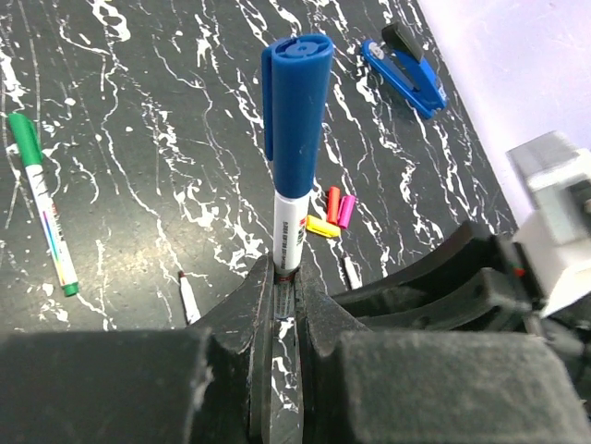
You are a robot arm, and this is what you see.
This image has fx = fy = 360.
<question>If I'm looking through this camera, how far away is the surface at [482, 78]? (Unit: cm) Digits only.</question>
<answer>63.6</answer>
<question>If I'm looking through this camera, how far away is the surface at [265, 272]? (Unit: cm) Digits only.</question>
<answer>12.9</answer>
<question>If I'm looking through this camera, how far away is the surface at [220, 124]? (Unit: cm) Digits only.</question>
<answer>36.6</answer>
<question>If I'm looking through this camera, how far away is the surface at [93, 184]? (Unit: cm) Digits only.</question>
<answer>29.1</answer>
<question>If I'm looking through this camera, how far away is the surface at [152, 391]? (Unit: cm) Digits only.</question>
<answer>3.2</answer>
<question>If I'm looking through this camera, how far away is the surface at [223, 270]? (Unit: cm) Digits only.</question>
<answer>33.0</answer>
